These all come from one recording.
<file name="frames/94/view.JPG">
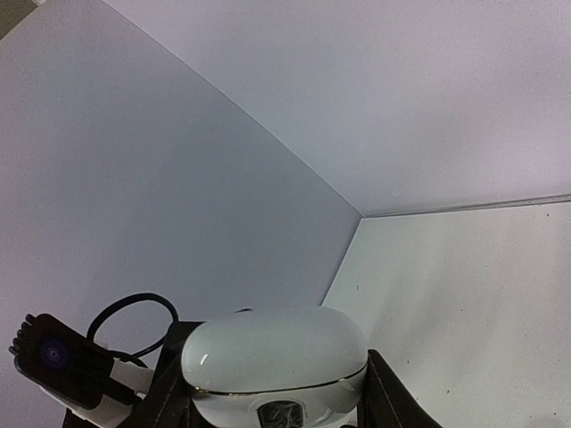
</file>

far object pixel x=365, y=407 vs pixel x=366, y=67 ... pixel x=366, y=67
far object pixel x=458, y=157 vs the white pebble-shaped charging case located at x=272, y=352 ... pixel x=458, y=157
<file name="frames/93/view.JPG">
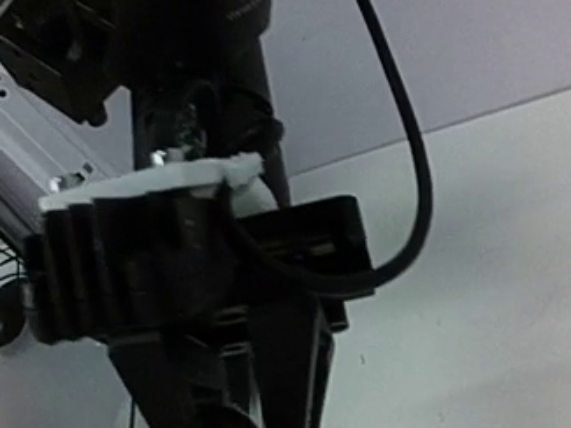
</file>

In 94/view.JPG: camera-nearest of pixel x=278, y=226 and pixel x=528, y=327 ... pixel x=528, y=327
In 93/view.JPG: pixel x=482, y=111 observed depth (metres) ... 0.65
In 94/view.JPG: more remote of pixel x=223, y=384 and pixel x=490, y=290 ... pixel x=490, y=290
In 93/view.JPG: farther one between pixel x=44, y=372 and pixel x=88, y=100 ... pixel x=44, y=372
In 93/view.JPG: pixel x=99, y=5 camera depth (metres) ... 0.20
